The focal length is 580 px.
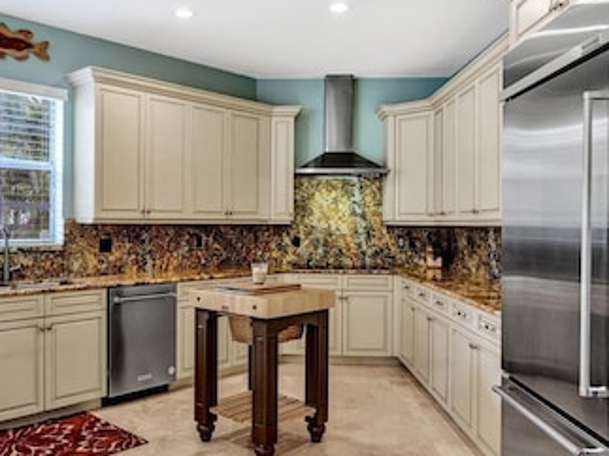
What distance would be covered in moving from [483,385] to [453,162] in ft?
6.57

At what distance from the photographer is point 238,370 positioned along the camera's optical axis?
5.19 meters

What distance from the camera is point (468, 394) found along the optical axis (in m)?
3.65

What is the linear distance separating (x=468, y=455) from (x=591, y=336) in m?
1.68

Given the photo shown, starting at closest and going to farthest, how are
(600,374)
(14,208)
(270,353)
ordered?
(600,374), (270,353), (14,208)

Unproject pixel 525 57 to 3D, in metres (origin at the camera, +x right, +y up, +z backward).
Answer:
(0.96, 0.76, -2.68)

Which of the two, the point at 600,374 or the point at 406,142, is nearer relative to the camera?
the point at 600,374

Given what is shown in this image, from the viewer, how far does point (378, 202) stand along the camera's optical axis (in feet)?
19.6

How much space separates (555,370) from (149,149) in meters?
3.40

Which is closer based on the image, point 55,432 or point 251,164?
point 55,432

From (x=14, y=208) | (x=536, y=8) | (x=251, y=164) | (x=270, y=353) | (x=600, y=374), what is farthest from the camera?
(x=251, y=164)

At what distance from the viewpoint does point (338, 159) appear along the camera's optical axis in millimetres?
5607

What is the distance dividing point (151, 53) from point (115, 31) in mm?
611

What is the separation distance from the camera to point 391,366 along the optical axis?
18.1 ft

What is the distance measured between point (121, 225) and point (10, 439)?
1.92 meters

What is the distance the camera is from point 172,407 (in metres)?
4.18

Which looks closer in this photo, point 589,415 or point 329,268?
point 589,415

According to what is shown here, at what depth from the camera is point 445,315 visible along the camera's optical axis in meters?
4.10

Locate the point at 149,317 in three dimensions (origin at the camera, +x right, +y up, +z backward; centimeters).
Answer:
(-119, -68, -437)

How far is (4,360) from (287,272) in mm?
2616

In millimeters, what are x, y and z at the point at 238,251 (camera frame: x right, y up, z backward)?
(-673, -229, -5757)

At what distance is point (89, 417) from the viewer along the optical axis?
390 cm

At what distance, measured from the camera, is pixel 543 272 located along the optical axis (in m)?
2.48
